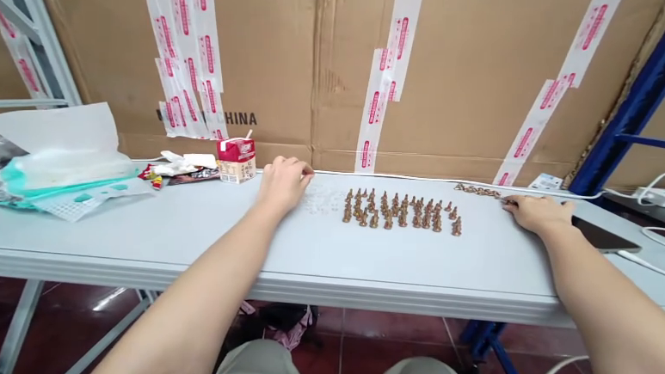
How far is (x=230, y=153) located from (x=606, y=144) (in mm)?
734

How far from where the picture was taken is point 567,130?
1.789ft

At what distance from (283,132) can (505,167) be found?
19.97 inches

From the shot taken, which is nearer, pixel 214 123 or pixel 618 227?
pixel 618 227

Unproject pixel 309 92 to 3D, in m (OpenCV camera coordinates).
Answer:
(-0.046, -0.254, 0.539)

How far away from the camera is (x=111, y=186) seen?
1.337 ft

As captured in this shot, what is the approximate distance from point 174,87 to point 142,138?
18.1 cm

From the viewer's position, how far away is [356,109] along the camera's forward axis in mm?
546

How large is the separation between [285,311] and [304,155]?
2.647 ft

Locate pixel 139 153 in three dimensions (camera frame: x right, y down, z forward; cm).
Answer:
(-46.4, -10.8, 64.7)

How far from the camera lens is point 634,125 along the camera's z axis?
512mm

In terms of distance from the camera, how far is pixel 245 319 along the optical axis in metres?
1.01

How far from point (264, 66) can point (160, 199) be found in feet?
1.24

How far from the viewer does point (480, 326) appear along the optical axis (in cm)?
91.6

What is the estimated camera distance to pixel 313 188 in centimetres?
50.7

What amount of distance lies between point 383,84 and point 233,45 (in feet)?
0.98

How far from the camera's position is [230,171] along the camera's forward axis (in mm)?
507

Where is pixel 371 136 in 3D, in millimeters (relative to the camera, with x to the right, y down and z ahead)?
(85, -146, 574)

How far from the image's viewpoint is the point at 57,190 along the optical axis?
366 mm
